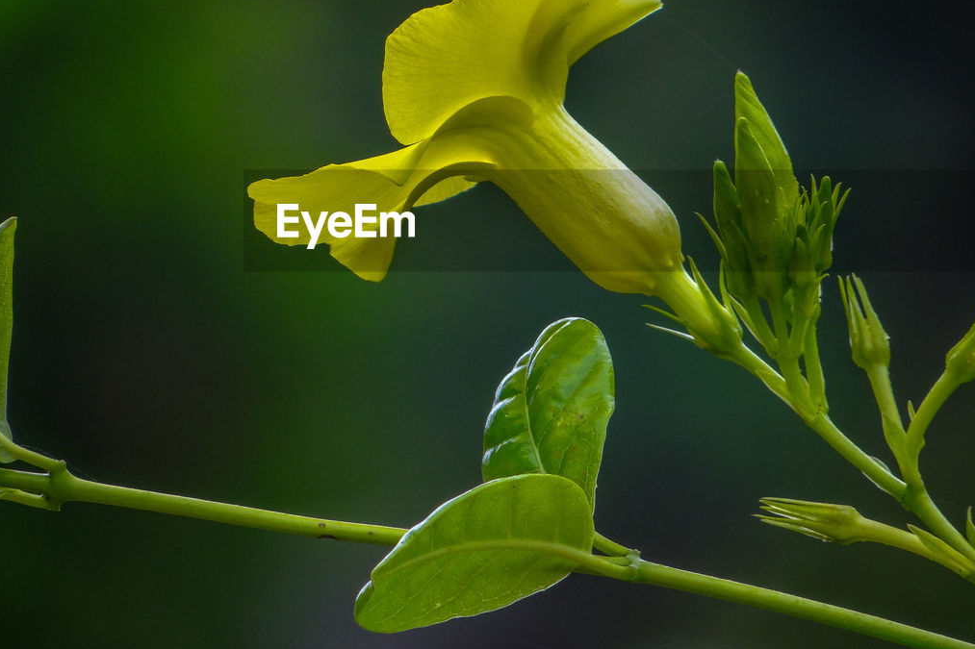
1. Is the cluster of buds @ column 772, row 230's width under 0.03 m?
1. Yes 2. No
1
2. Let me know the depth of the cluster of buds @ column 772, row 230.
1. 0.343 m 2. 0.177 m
2
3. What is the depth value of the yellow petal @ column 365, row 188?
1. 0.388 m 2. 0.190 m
2
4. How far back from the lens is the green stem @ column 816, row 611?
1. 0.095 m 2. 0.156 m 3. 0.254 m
2
